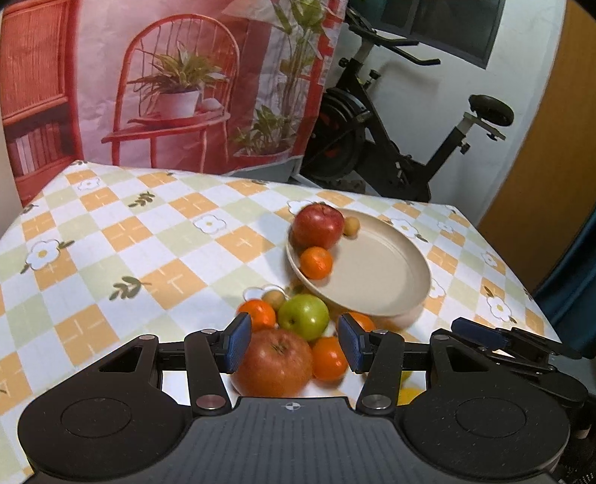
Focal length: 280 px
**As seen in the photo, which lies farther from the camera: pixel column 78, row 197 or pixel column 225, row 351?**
Pixel column 78, row 197

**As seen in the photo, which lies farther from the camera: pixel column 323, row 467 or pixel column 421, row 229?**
Pixel column 421, row 229

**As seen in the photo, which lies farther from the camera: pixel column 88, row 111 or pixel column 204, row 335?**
Pixel column 88, row 111

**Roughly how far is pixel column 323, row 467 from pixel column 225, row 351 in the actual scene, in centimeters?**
6.8 centimetres

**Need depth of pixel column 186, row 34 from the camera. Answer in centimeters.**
58.4 centimetres

